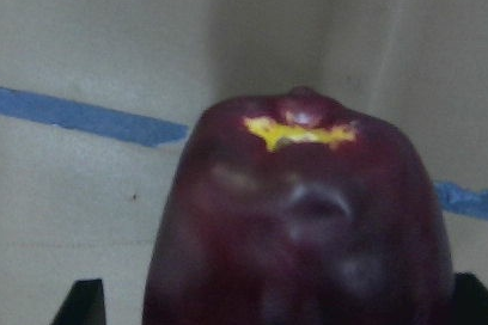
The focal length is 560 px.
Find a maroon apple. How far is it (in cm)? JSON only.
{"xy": [300, 262], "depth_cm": 12.3}
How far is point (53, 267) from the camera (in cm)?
19.7
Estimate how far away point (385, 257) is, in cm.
12.7
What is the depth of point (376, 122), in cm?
14.7
